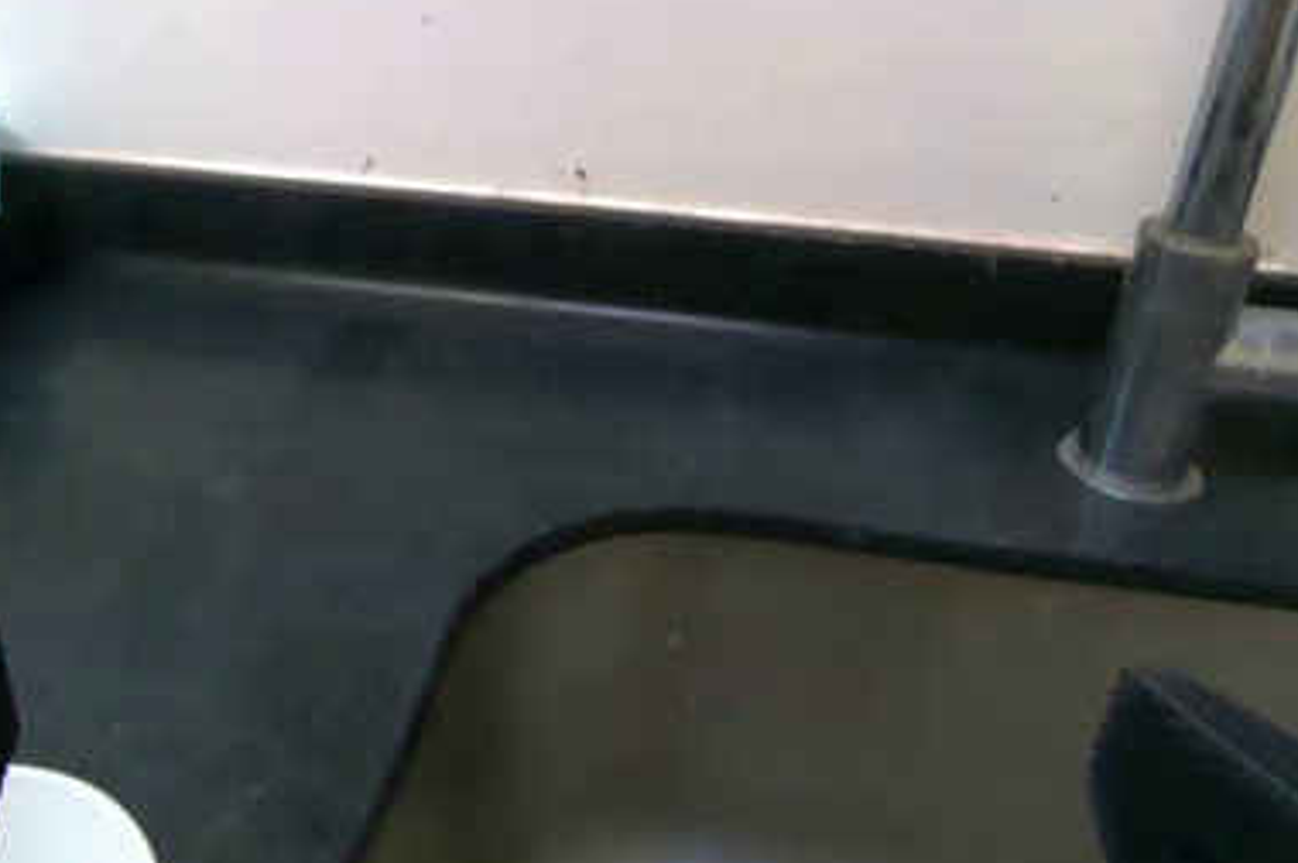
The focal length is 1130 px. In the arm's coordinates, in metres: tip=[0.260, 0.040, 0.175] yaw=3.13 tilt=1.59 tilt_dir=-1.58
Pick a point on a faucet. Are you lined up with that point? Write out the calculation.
Faucet: pixel (1200, 347)
Where the gripper would land if it went straight down: below the picture
Offset right in the picture ≈ 0.212 m
Offset up in the picture ≈ 0.257 m
Picture right, in the arm's axes = (cos(yaw), sin(yaw)) = (cos(3.13), sin(3.13)) = (-1.000, 0.012)
Picture up, in the arm's axes = (-sin(yaw), cos(yaw)) = (-0.012, -1.000)
Move = offset right · picture right + offset up · picture up = 0.212 · (-1.000, 0.012) + 0.257 · (-0.012, -1.000) = (-0.215, -0.254) m
Target = tip + move = (0.260, 0.040) + (-0.215, -0.254) = (0.045, -0.214) m
Length of the move = √((-0.215)² + (-0.254)²) = 0.333 m
Lined up (within 0.02 m)? 0.333 ≥ 0.02, so no
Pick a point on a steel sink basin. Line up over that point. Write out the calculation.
Steel sink basin: pixel (758, 727)
Where the gripper would land if it went straight down: below the picture
Offset right in the picture ≈ 0.065 m
Offset up in the picture ≈ 0.203 m
Picture right, in the arm's axes = (cos(yaw), sin(yaw)) = (cos(3.13), sin(3.13)) = (-1.000, 0.012)
Picture up, in the arm's axes = (-sin(yaw), cos(yaw)) = (-0.012, -1.000)
Move = offset right · picture right + offset up · picture up = 0.065 · (-1.000, 0.012) + 0.203 · (-0.012, -1.000) = (-0.067, -0.202) m
Target = tip + move = (0.260, 0.040) + (-0.067, -0.202) = (0.193, -0.162) m
Length of the move = √((-0.067)² + (-0.202)²) = 0.213 m
Lined up to begin with (within 0.02 m)? 0.213 ≥ 0.02, so no
